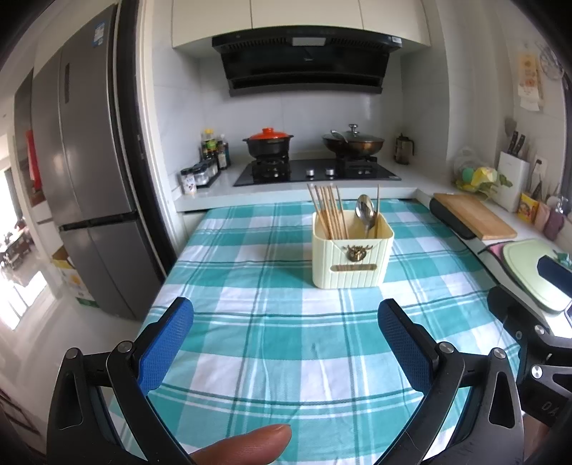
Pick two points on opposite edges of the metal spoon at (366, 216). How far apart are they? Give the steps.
Actual span ≈ 8.1 cm
Endpoints: (360, 195), (370, 229)
Span in the image = √((370 - 360)² + (229 - 195)²) = 35 px
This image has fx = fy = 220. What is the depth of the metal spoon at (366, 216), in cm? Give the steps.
Distance from the camera = focal length × actual span / span in the image = 220 × 8.1 / 35 = 50.9 cm
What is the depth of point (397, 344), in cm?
8.4
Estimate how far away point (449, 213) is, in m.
0.60
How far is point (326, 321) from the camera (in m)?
0.39
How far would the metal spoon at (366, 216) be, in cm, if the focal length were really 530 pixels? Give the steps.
Distance from the camera = focal length × actual span / span in the image = 530 × 8.1 / 35 = 122.7 cm
